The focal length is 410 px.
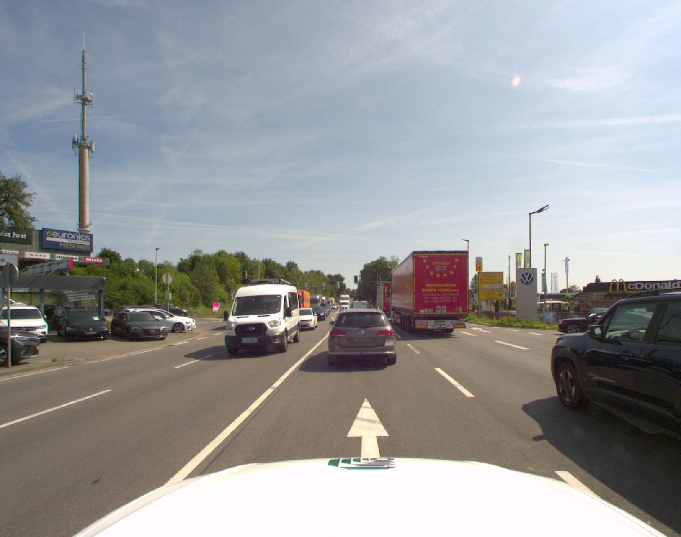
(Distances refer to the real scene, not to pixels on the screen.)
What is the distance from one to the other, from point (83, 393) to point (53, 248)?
229 feet

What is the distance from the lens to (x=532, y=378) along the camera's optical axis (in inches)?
306

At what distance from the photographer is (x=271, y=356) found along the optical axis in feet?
41.9

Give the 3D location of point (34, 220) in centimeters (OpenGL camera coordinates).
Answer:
(-3450, 518, -4794)

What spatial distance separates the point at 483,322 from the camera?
29303mm

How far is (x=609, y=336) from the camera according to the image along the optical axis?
15.1ft

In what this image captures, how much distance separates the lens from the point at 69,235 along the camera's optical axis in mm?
67377

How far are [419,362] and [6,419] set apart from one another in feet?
27.2

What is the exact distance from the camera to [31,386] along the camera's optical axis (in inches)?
353

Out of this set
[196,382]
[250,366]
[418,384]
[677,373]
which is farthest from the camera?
[250,366]

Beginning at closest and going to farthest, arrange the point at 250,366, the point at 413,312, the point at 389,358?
the point at 389,358 < the point at 250,366 < the point at 413,312

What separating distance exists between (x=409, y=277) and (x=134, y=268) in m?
51.4

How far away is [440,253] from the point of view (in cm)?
1836

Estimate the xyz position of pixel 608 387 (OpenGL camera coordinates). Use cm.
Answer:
(324, -142, -469)

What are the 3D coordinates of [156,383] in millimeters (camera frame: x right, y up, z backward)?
(-4106, -2548, -9048)

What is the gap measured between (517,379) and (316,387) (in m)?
3.95

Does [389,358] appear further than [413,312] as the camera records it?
No

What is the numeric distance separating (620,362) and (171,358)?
12.9m

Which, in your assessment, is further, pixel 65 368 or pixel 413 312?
pixel 413 312

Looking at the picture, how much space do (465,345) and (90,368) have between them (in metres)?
12.0

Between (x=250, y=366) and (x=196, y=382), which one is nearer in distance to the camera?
(x=196, y=382)

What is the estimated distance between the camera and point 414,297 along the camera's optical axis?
710 inches

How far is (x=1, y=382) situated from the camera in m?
9.61
